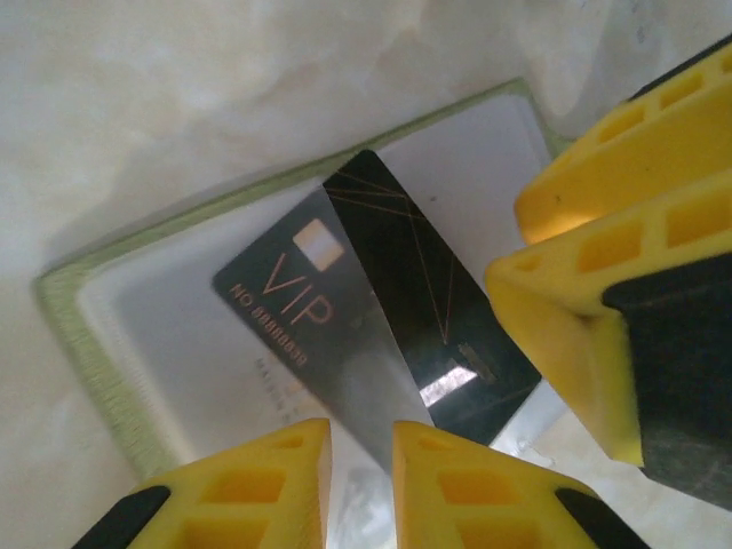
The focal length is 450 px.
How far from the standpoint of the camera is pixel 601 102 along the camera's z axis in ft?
0.568

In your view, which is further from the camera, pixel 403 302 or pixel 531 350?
pixel 403 302

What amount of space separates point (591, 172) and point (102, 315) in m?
0.112

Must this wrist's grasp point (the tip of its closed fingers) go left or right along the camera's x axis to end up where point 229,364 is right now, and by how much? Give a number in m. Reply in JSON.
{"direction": "left", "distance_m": 0.030}

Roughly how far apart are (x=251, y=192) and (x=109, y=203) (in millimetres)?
34

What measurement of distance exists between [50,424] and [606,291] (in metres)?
0.113

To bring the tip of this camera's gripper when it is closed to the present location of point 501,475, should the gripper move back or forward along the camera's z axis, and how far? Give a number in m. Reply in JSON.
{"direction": "back", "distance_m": 0.025}

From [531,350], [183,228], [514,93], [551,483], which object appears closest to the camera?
[551,483]

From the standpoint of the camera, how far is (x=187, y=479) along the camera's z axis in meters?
0.066

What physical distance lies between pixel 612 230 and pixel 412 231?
5.7cm

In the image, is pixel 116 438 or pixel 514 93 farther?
pixel 514 93

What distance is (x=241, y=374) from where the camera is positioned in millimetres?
104

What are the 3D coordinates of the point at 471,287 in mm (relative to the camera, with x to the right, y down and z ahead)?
(32, 3, 127)

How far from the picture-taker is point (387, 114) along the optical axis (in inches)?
5.37

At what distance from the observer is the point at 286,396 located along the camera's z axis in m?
0.107

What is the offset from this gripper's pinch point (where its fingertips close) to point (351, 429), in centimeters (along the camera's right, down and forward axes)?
(-0.2, 0.3, 1.8)

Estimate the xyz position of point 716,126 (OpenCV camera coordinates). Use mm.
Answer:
(67, -29, 84)

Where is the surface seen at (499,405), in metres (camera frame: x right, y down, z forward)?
(0.040, 0.036, 0.128)

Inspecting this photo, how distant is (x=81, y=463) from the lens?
10.0 centimetres

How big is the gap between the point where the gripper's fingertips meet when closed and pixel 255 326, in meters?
0.036

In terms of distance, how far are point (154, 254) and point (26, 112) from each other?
0.043 m

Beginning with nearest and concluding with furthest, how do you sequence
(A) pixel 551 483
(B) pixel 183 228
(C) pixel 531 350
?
(A) pixel 551 483
(C) pixel 531 350
(B) pixel 183 228

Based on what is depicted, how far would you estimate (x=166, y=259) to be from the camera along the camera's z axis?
102 millimetres

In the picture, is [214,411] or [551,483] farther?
[214,411]

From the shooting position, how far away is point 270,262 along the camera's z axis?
0.357 feet

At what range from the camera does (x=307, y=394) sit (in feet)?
0.358
